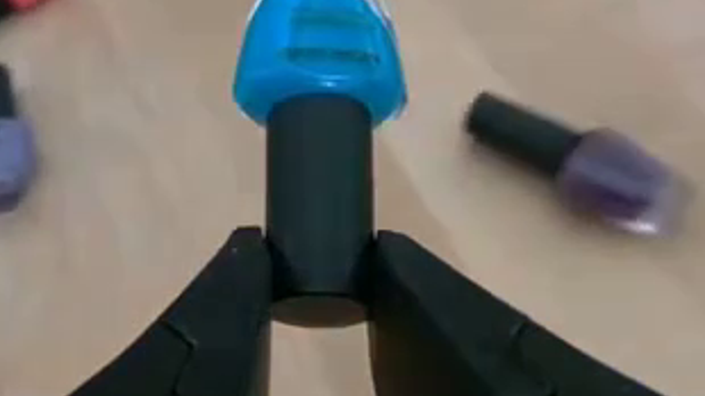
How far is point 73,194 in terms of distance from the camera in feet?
0.78

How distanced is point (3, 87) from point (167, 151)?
70mm

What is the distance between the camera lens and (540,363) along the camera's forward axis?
2.77 inches

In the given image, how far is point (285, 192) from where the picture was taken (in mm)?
104

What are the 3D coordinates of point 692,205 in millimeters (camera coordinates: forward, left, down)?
(224, -94, 2)

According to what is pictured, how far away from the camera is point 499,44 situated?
10.47 inches

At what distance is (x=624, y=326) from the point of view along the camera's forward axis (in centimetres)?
20.4

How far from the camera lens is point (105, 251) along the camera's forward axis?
0.739 feet

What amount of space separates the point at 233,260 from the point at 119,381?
3.1 centimetres

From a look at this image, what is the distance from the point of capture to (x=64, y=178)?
0.797 feet

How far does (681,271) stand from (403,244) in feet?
0.45

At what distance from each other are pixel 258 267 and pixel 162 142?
0.17m

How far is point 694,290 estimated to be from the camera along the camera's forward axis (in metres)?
0.21

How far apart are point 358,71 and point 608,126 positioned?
15.4 centimetres

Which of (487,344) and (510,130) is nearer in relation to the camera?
(487,344)

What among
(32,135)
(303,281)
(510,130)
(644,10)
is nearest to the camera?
(303,281)

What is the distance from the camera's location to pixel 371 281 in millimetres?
98

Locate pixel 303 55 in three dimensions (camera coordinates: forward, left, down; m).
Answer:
(0.109, 0.008, -0.021)

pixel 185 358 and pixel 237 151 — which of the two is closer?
pixel 185 358

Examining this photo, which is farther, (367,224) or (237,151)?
(237,151)

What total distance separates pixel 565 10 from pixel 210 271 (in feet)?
0.72

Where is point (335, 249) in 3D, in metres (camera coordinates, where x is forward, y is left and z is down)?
(0.100, 0.003, 0.007)

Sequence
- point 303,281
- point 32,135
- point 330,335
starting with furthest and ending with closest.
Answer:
point 32,135
point 330,335
point 303,281
